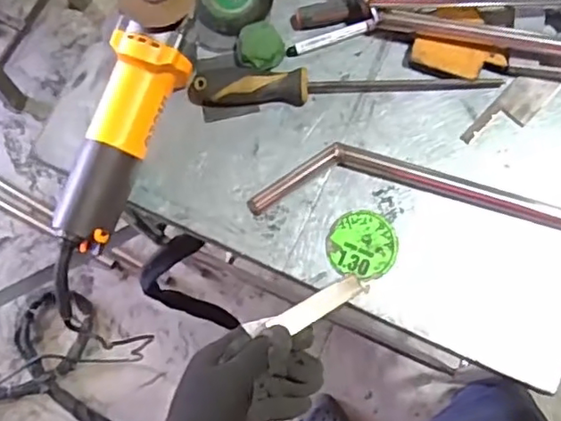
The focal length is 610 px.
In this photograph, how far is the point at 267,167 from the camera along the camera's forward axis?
606mm

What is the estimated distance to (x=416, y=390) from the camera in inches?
54.42

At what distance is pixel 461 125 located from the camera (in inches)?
23.45

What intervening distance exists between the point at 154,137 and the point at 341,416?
92.5 centimetres

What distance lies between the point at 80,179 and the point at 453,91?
36.9cm

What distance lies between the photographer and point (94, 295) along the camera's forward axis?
150.6 cm

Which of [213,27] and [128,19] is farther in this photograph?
[213,27]

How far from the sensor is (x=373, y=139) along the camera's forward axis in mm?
601

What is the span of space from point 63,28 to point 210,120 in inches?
48.59

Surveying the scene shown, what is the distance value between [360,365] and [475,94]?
37.09 inches

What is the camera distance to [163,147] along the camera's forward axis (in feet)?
2.061

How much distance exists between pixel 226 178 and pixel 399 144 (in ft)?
0.570

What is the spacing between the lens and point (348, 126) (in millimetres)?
607

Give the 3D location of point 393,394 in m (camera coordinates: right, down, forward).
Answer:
(0.262, 0.422, 1.394)

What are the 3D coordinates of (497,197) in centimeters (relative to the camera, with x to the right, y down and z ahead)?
(20.9, -1.3, 57.5)

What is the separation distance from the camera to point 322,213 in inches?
23.24

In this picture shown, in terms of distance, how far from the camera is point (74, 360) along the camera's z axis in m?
1.468

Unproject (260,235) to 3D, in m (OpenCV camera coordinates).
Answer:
(-0.018, 0.023, 0.592)

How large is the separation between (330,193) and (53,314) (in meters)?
1.117
